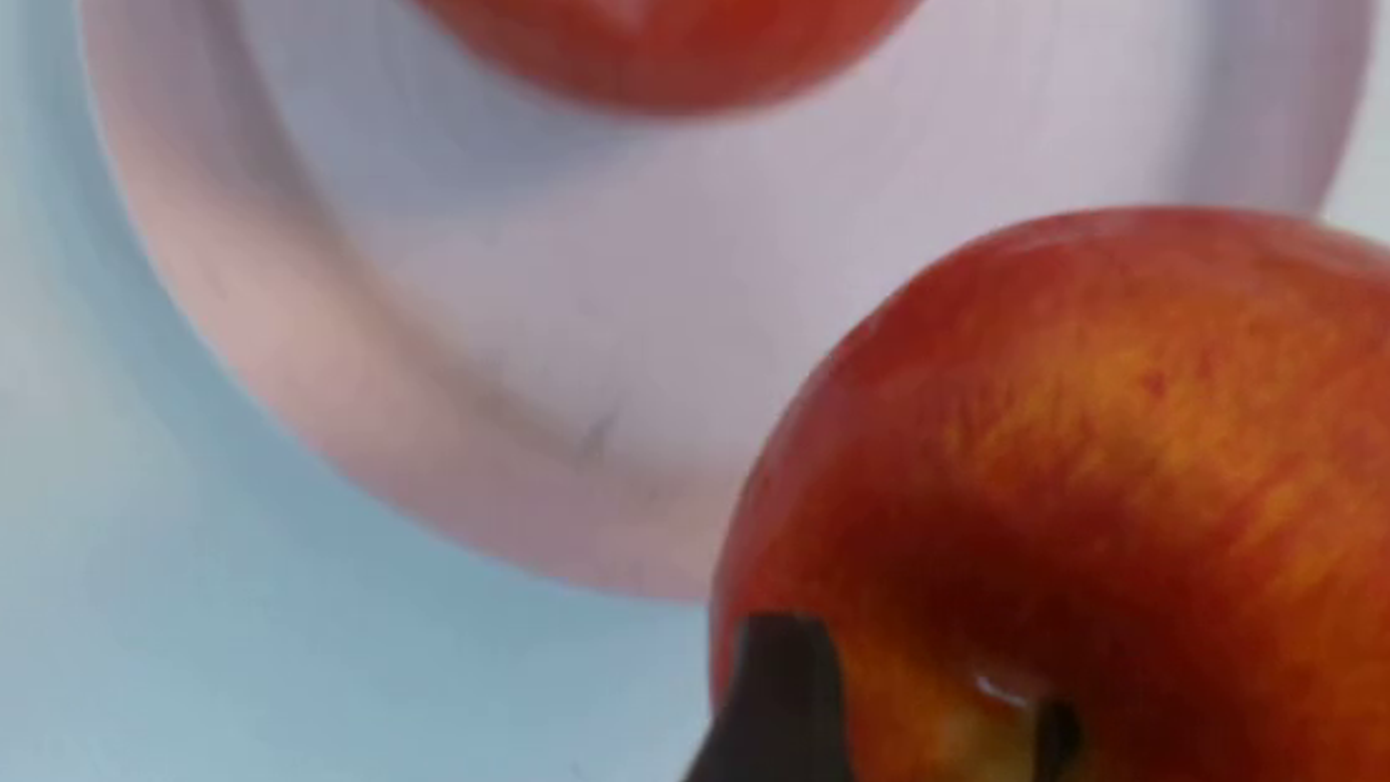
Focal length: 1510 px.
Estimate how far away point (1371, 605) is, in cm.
10.5
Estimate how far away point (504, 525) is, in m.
0.247
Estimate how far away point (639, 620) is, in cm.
25.2
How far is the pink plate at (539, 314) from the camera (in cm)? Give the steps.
True size ≈ 18.3 cm
Edge pixels: (126, 195), (1321, 195)
Size in the image = 1321 − 126 = 1195 px
Distance = focal length × true size ÷ size in the image = 1510 × 18.3 ÷ 1195 = 23.1 cm
